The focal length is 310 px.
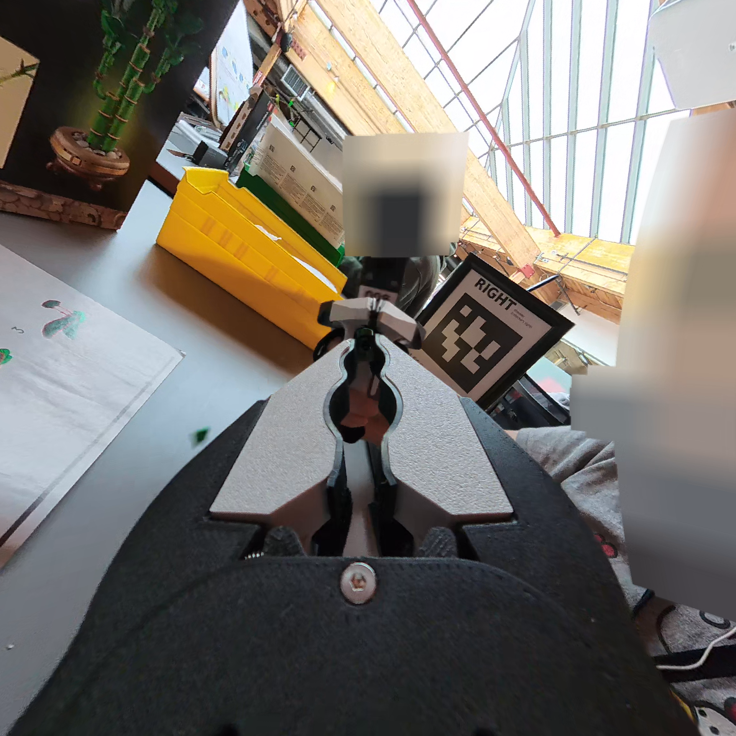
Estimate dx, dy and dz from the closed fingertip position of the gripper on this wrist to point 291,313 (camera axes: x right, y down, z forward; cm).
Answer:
(-11.5, -6.8, 31.7)

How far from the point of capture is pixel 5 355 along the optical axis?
17.9 centimetres

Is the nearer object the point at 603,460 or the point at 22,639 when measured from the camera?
the point at 22,639

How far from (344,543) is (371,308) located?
0.661ft

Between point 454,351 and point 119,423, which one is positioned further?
point 454,351

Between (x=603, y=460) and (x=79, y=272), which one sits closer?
(x=79, y=272)

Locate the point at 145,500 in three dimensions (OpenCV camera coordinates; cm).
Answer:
(-12.8, 7.6, 17.7)

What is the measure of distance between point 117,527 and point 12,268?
0.21 meters

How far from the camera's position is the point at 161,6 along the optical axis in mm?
242

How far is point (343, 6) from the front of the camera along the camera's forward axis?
4.55 m

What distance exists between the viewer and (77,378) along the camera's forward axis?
0.20 meters

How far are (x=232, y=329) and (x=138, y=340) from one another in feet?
0.42

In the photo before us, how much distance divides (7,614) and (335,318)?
0.19m

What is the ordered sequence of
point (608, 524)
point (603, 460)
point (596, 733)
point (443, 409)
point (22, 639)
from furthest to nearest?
point (603, 460), point (608, 524), point (22, 639), point (443, 409), point (596, 733)

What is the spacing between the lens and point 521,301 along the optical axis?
590 millimetres

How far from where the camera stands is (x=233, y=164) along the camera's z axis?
3.212 ft

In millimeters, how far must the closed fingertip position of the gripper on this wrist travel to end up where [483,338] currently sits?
530

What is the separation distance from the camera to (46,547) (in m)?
0.14

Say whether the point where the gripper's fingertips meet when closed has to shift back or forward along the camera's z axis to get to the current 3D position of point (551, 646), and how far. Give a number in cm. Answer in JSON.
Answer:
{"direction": "back", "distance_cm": 10.9}

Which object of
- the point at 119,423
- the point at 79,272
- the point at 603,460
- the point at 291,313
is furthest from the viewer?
the point at 291,313

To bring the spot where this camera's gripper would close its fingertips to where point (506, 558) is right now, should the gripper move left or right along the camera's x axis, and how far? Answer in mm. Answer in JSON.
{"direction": "right", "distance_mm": 26}

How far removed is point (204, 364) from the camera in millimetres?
298

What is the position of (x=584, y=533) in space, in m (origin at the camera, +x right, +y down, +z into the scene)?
(0.043, 0.032, 0.061)

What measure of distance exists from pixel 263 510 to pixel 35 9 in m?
0.35

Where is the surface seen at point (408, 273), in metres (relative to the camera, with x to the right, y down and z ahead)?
(0.132, -0.304, 0.996)

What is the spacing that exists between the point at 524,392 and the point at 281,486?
194.1cm

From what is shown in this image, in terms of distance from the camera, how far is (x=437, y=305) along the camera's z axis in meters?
0.68
